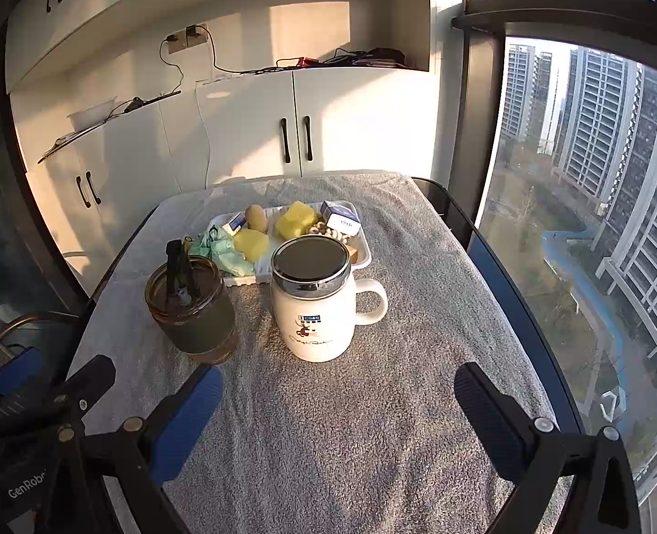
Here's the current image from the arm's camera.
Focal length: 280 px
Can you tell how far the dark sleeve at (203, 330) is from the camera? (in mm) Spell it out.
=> Two hundred fifty-nine millimetres.
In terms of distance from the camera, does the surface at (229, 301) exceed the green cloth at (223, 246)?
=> No.
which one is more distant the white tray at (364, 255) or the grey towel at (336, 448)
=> The white tray.
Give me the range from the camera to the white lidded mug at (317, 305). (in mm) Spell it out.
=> Two hundred fifty-one millimetres.
